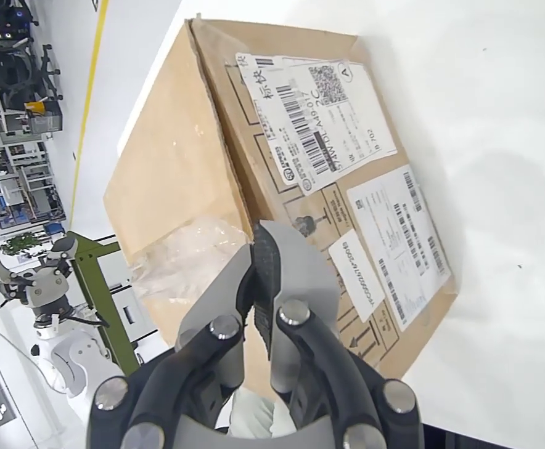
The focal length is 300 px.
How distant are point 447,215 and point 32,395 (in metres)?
7.570

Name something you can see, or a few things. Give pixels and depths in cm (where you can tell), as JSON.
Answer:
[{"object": "box", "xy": [172, 164], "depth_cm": 19.2}, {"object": "tape", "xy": [188, 253]}]

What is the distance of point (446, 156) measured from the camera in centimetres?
23.0

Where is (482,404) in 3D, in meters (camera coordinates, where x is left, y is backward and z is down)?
(-0.204, -0.265, 0.175)

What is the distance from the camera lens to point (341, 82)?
211 mm

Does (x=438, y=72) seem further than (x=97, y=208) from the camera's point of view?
No

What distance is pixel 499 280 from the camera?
0.743 ft

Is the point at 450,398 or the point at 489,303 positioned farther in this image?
the point at 450,398

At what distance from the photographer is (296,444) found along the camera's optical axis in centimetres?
5.5

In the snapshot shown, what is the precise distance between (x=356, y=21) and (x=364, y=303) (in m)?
0.226

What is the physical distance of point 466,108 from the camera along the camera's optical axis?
210 mm

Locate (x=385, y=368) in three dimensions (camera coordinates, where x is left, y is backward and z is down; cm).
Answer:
(-7.1, -18.2, 9.3)

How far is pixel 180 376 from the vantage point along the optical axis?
0.222ft

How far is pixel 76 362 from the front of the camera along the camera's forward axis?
1.567ft

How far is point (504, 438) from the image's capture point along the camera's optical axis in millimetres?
258

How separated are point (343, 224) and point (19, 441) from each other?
8.106m

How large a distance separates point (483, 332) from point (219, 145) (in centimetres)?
27.0

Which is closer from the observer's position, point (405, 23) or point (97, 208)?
point (405, 23)
